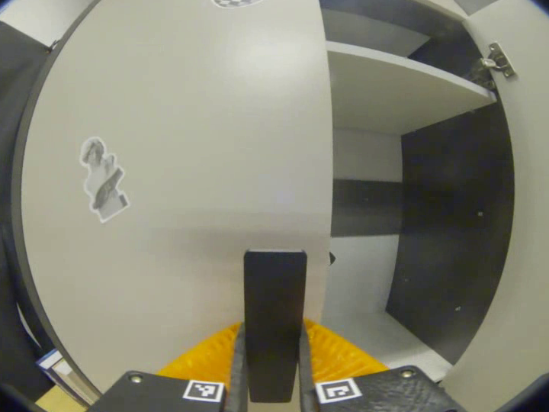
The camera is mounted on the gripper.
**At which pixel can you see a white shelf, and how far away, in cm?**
(393, 87), 22.8 centimeters

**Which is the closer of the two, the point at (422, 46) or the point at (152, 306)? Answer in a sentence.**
Between the point at (422, 46) and the point at (152, 306), the one closer to the camera is the point at (152, 306).

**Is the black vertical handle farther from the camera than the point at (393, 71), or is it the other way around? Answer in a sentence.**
Between the black vertical handle and the point at (393, 71), the one lying at greater depth is the point at (393, 71).

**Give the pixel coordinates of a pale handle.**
I can't answer that: there isn't a pale handle in the photo.

